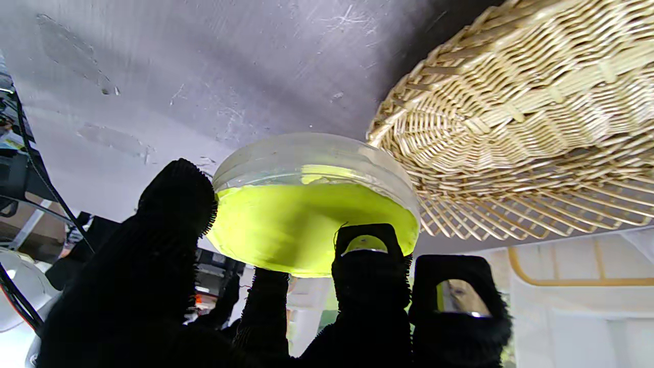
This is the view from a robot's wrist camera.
Question: i need the depth for the spot at pixel column 364, row 36
Answer: Depth: 205 millimeters.

Question: i need the depth for the spot at pixel column 562, row 49
Answer: Depth: 172 millimeters.

Question: i need the depth for the spot at pixel column 444, row 174
Answer: Depth: 297 millimeters.

Question: i need the depth for the spot at pixel column 135, row 184
Answer: Depth: 540 millimeters.

Question: i need the depth for the spot at pixel column 19, row 20
Answer: Depth: 242 millimeters.

Question: i need the depth for the spot at pixel column 314, row 119
Answer: Depth: 296 millimeters.

Question: What's the depth of the spot at pixel column 473, row 201 in this frame?
Answer: Maybe 294 millimeters.

Question: What's the length of the vector from the spot at pixel column 19, row 20 to the spot at pixel column 135, row 184?
Answer: ~340 millimeters

